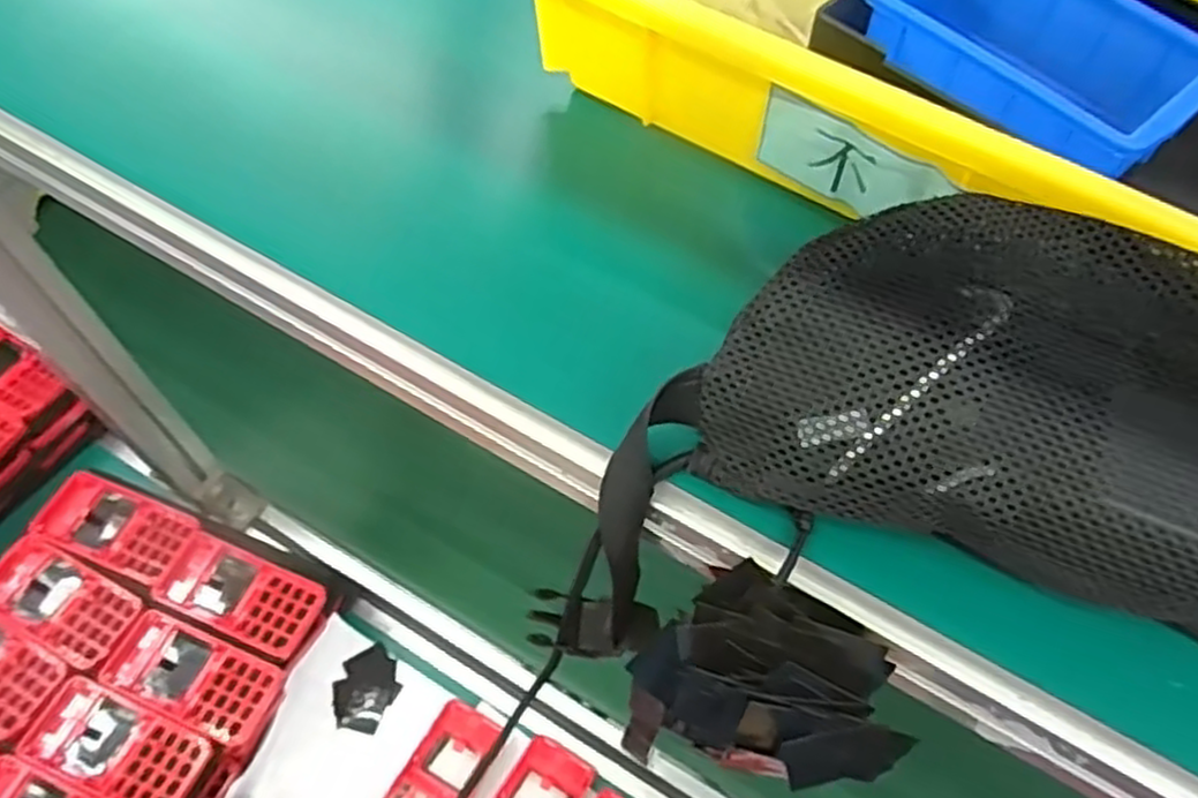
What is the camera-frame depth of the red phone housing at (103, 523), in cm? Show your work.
Edges: (49, 498), (179, 558)
True size across the view: about 11.8 cm
Apparent size = sqrt((179 - 49)^2 + (558 - 498)^2) = 143 px
Focal length: about 830 px
Depth = focal length * true size / apparent size = 830 * 11.8 / 143 = 68.5 cm
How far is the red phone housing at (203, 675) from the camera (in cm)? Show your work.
Edges: (121, 638), (270, 721)
True size across the view: about 13.2 cm
Apparent size = sqrt((270 - 121)^2 + (721 - 638)^2) = 171 px
Depth = focal length * true size / apparent size = 830 * 13.2 / 171 = 64.1 cm
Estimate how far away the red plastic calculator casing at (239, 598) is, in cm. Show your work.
Edges: (175, 562), (313, 630)
True size across the view: about 12.8 cm
Apparent size = sqrt((313 - 175)^2 + (630 - 562)^2) = 154 px
Depth = focal length * true size / apparent size = 830 * 12.8 / 154 = 69.0 cm
